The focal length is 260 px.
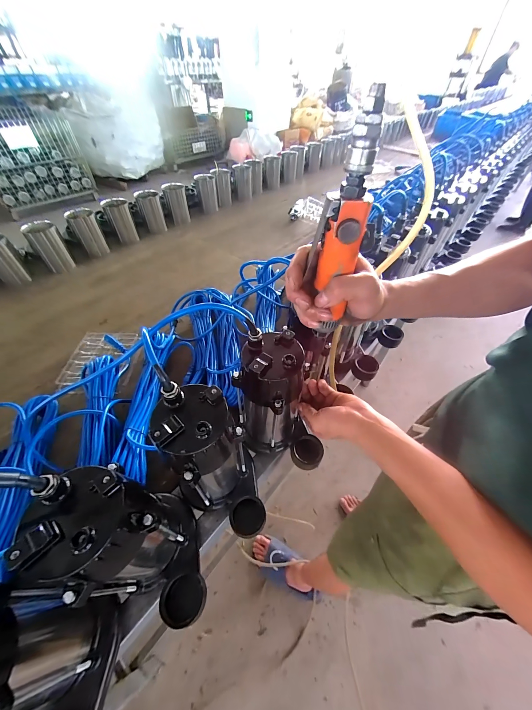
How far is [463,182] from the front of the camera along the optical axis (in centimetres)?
82.9

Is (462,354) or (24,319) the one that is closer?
(24,319)

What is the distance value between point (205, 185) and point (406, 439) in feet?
4.150

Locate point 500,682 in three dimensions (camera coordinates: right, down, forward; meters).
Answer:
(0.744, 1.039, 0.823)

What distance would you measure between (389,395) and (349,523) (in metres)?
1.108

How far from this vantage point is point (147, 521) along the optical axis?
25.4 centimetres

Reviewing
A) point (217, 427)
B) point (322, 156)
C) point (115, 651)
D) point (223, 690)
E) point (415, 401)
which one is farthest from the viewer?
point (322, 156)

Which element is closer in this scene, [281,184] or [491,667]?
[491,667]

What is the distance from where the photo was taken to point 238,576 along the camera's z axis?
1.004m

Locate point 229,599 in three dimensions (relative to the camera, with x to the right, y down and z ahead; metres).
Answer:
(-0.135, 0.899, 0.954)

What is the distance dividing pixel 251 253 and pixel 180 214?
1.347ft

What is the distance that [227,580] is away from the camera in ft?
3.261

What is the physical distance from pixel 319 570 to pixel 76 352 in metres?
0.916

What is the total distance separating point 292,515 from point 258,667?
447mm

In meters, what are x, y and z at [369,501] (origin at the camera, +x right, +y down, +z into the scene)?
(0.215, 0.306, 0.540)

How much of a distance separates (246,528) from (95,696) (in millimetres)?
223

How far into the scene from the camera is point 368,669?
0.843m

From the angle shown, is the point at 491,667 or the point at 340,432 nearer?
the point at 340,432

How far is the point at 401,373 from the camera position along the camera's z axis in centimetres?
159.8

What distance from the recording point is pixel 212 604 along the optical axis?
3.096 ft

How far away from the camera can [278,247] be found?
1.012m

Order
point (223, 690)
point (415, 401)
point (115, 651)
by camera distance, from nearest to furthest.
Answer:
point (115, 651) < point (223, 690) < point (415, 401)

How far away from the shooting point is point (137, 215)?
1.111 m
